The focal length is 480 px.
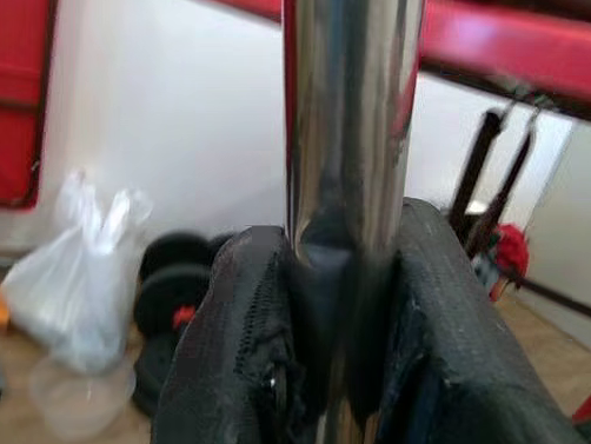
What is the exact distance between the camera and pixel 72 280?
3.103 feet

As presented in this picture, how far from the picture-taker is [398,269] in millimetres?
73

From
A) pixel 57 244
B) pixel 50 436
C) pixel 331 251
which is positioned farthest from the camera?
pixel 57 244

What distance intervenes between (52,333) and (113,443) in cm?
24.5

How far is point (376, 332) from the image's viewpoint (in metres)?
0.08

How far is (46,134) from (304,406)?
114.1cm

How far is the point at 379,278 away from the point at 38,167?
108.9 centimetres

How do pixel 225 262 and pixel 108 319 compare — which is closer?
pixel 225 262

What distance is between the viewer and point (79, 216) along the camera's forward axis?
983 millimetres

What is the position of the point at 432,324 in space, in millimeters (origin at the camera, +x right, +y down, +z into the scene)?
(17, 13, 62)

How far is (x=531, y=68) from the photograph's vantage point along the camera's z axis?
0.28 meters

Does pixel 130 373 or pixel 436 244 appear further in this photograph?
pixel 130 373

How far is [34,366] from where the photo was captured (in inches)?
35.81

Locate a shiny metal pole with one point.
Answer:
(347, 78)

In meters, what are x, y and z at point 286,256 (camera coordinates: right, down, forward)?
(-0.001, 0.005, 0.074)

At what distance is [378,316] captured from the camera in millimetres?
75

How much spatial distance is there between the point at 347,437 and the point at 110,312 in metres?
0.94

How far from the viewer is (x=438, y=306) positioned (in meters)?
0.06
